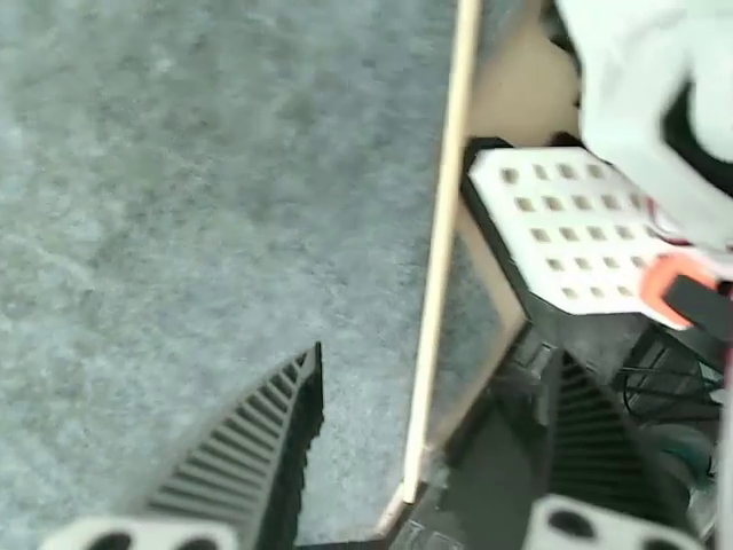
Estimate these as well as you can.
### what is distance of the spot at (163, 102) to the camera
A rough figure will do. Don't use digits.
sixteen centimetres

### If I'm looking through this camera, how far away is the loose pale wooden chopstick at (441, 252)? A rough figure will do. Don't use digits.
seventeen centimetres

### Let me know the depth of the spot at (537, 371). A rough figure will do. Don't use digits.
eighteen centimetres

